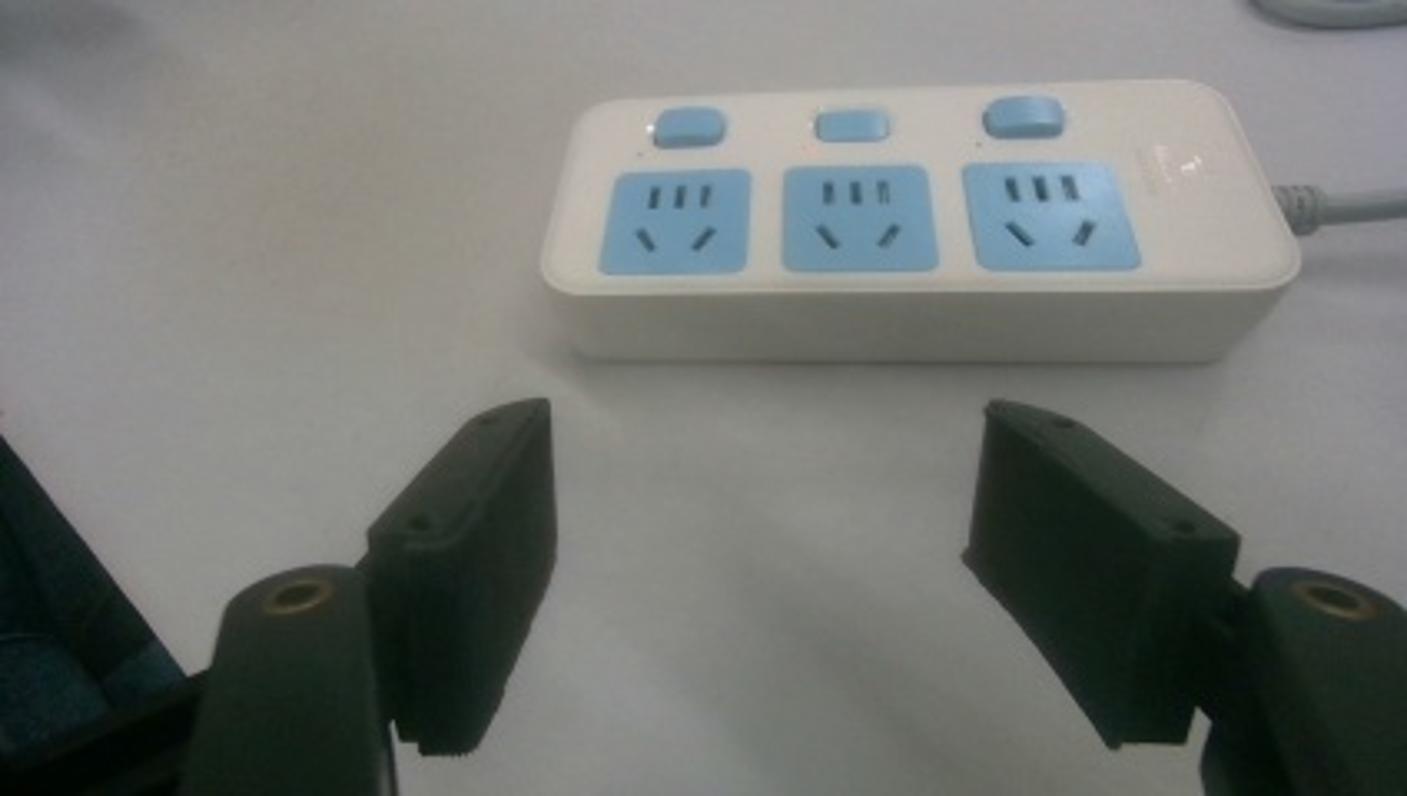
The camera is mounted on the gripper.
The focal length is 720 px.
1. What is the length of the power strip at pixel (980, 223) at its widest or tallest, whichever is longer?
[A] 165 millimeters
[B] 294 millimeters
A
2. How far away does the power strip at pixel (980, 223) sit from the point where this was shot?
[A] 163 millimeters
[B] 321 millimeters
A
